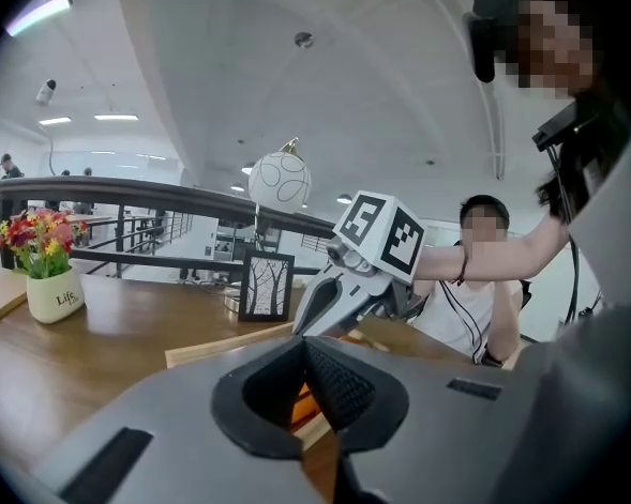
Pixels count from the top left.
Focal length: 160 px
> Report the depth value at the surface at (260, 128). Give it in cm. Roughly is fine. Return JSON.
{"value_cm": 294}
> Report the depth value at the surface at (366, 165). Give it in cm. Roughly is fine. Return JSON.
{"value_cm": 377}
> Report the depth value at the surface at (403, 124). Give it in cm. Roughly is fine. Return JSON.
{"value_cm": 238}
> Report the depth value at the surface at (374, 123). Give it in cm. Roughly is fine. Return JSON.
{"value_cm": 254}
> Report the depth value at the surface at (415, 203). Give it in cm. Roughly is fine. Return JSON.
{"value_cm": 480}
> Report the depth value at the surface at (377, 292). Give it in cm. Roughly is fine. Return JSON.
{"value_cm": 15}
